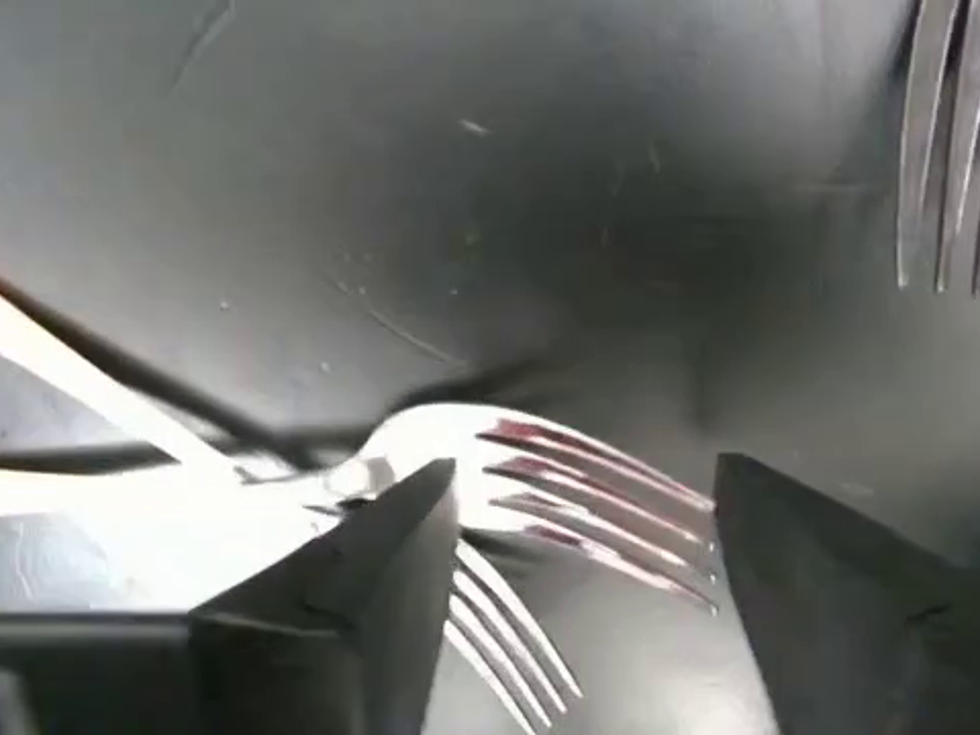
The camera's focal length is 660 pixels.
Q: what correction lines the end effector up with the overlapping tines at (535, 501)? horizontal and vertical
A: 0.8 centimeters left; 1.4 centimeters down
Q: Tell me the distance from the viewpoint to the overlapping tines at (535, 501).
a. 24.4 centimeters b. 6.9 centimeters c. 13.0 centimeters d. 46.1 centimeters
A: c.
